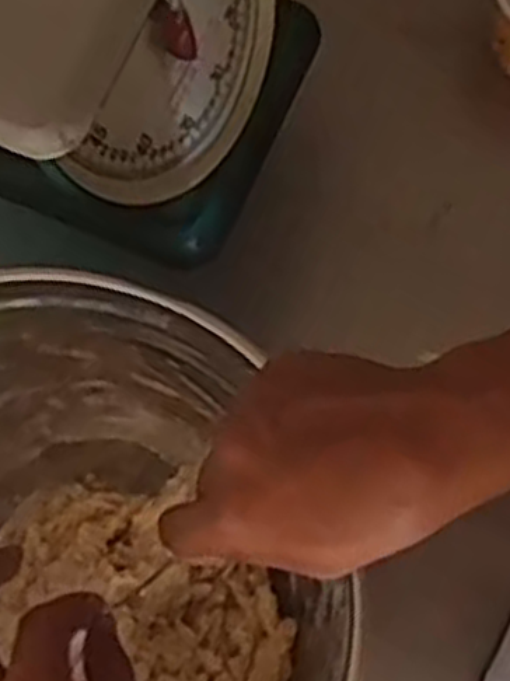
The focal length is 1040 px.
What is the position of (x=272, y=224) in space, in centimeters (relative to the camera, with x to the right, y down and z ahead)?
(1.3, -8.3, 73.5)

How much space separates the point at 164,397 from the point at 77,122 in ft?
0.824

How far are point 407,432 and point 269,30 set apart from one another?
40.2 cm

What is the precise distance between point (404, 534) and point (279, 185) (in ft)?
1.277

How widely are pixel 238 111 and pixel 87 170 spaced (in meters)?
0.139

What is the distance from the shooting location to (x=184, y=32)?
617mm

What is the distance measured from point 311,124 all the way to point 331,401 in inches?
15.11

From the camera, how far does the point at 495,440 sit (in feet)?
1.244

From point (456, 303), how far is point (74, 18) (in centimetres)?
43.4

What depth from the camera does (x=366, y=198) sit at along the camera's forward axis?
2.449 feet

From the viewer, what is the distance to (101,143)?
0.593 m

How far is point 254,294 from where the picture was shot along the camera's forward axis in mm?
739

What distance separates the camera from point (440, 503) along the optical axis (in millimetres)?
387

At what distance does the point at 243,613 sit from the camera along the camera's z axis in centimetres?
57.2

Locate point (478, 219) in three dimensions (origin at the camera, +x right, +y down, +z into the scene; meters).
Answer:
(0.165, -0.089, 0.751)

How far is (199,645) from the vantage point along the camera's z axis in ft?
1.843

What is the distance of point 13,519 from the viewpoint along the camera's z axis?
0.632 m

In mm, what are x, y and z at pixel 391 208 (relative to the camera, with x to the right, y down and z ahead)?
(100, -97, 750)
